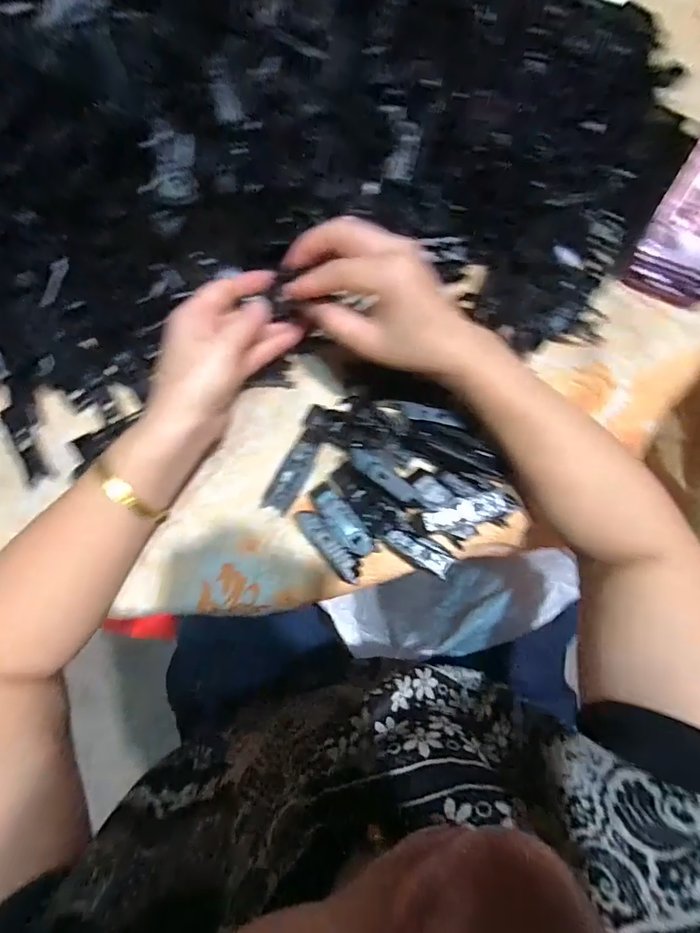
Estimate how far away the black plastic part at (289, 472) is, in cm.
34.7
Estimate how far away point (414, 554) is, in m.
0.326
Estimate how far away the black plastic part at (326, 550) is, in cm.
32.8
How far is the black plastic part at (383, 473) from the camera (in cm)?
31.8
